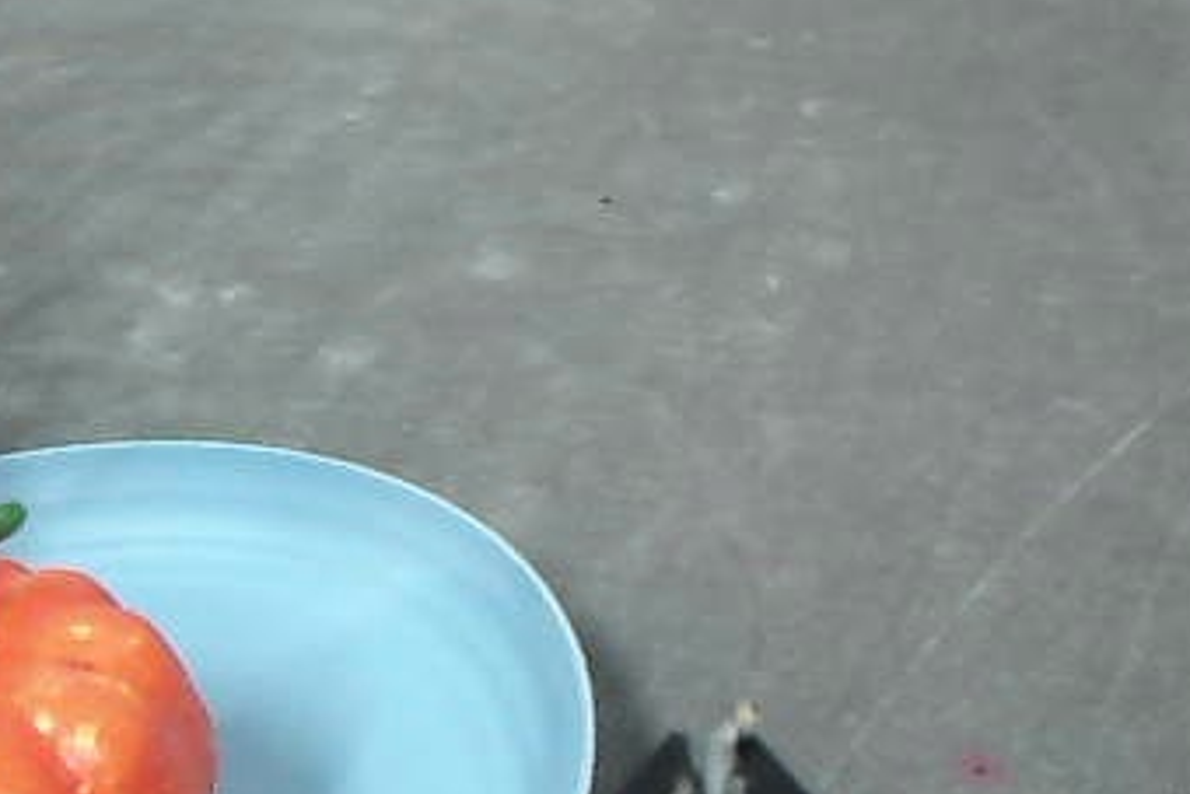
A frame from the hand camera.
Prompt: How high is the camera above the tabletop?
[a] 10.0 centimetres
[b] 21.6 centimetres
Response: [b] 21.6 centimetres

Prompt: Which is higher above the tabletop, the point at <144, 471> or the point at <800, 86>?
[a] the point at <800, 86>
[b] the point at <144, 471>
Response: [b] the point at <144, 471>

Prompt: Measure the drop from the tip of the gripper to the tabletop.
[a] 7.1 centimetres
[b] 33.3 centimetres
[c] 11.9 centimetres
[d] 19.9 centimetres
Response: [c] 11.9 centimetres

